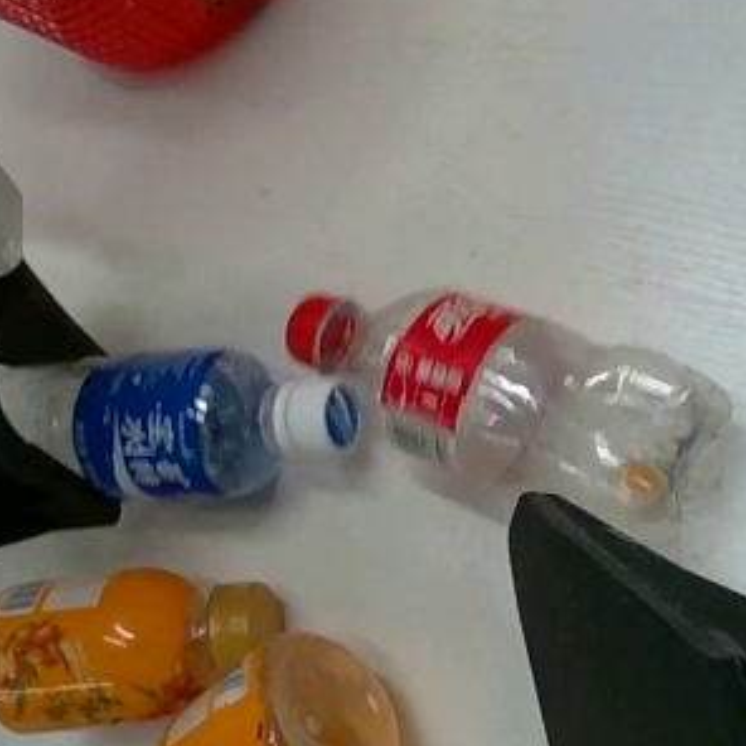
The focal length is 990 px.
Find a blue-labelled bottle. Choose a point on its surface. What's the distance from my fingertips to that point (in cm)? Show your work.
Where the fingertips would meet: at (223, 510), depth: about 14.9 cm
Blue-labelled bottle: at (200, 422), depth: about 36.1 cm
Ahead = object depth - fingertip depth = 36.1 - 14.9 = 21.2 cm
Right of the fingertips: about -1.7 cm
Down from the fingertips: about -0.9 cm
Total distance = sqrt(ahead^2 + right^2 + down^2) = sqrt(21.2^2 + (-1.7)^2 + (-0.9)^2) = 21.3 cm
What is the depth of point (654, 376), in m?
0.302
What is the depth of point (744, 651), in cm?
8.4
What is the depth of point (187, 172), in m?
0.504
